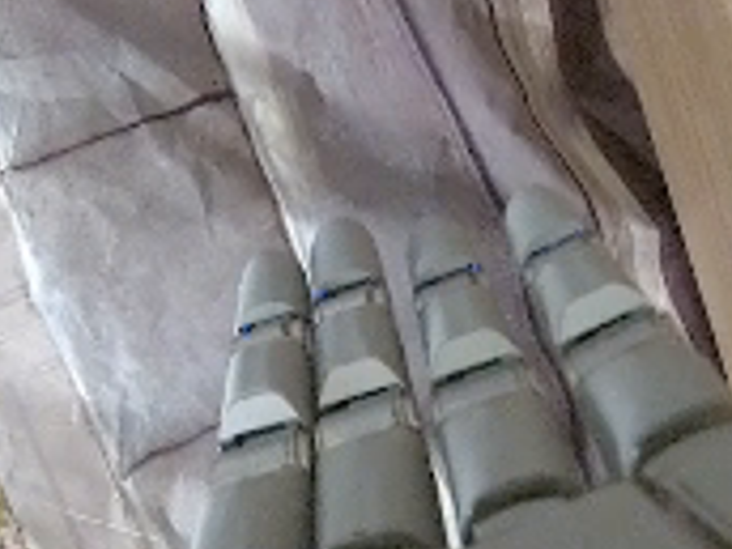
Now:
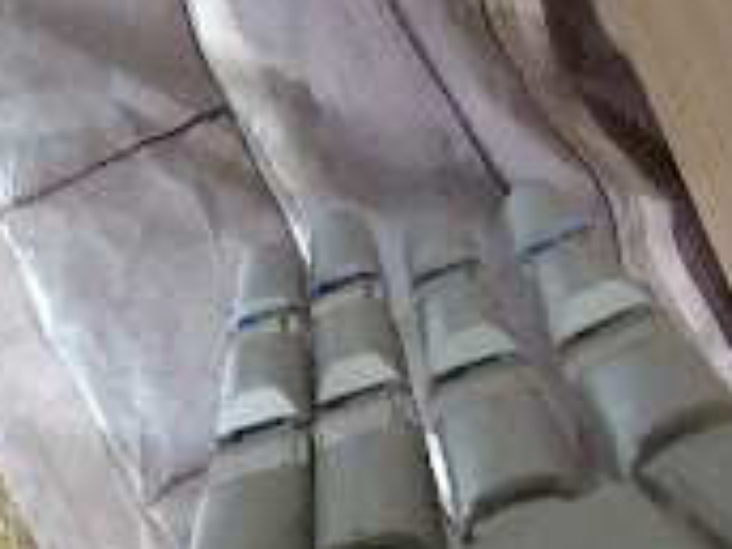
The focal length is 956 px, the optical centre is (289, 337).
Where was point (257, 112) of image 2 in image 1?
[260, 98]
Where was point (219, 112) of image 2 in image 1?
[222, 95]
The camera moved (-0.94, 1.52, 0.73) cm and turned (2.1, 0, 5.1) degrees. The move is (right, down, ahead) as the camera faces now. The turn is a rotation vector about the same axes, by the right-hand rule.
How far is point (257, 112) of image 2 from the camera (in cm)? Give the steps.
Same point in image 1: (260, 98)
Lens distortion: small, but non-square pixels can throw off triangulation
Depth ≈ 56.8 cm
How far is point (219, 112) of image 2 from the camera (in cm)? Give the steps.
Same point in image 1: (222, 95)
Lens distortion: small, but non-square pixels can throw off triangulation
Depth ≈ 56.8 cm
